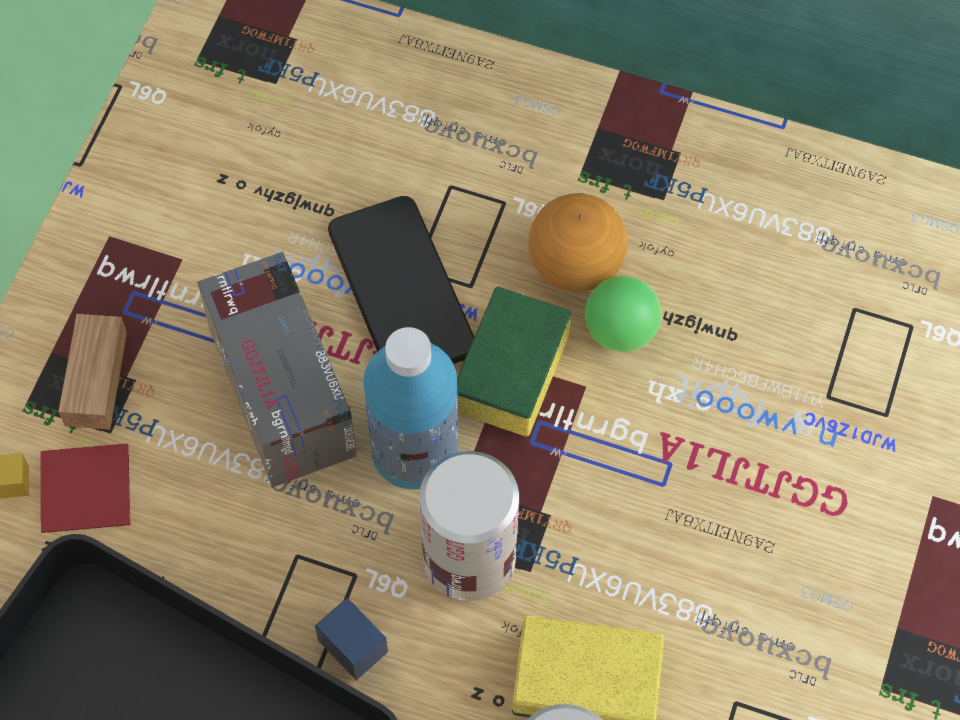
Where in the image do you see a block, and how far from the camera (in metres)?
[351, 638], 1.369 metres

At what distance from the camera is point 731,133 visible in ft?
5.215

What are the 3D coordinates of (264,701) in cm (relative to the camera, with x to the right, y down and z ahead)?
(-14.9, 23.6, 138.0)

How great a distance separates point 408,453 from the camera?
1395mm

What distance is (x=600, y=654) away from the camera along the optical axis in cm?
136.8

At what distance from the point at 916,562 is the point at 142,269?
61.8 centimetres

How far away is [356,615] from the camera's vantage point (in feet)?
4.514

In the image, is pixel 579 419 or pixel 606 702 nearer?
pixel 606 702

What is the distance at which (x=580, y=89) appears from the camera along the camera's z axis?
1.607m

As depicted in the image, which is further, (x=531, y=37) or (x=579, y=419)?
(x=531, y=37)

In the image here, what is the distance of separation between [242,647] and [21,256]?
1.080 meters

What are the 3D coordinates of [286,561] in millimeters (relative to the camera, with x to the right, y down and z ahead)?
(-138, 144, 1429)

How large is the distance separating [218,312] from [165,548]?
17.3cm

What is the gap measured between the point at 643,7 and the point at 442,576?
54.0 cm

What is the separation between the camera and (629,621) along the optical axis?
4.626 ft

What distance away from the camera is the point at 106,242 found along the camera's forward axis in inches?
60.76

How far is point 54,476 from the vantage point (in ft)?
4.772

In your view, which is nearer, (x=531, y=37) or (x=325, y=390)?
(x=325, y=390)
